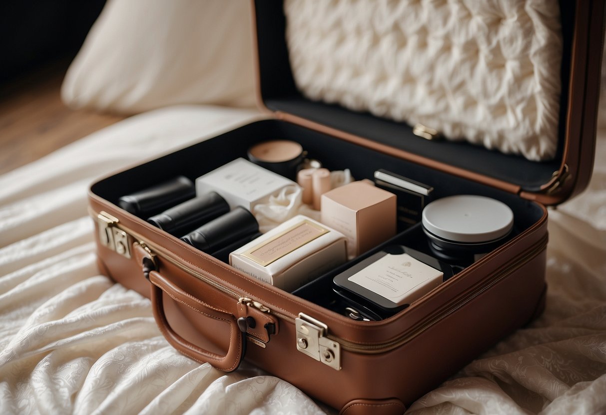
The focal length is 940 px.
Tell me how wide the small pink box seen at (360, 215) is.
6.6 centimetres

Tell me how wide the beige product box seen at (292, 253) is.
5.9 centimetres

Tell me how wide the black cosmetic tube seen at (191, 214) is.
2.8 centimetres

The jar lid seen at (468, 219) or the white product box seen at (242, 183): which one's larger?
The white product box

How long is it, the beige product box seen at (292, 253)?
10.1 centimetres

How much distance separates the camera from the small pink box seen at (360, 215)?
84.7 centimetres

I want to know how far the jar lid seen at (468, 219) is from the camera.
82.6 centimetres

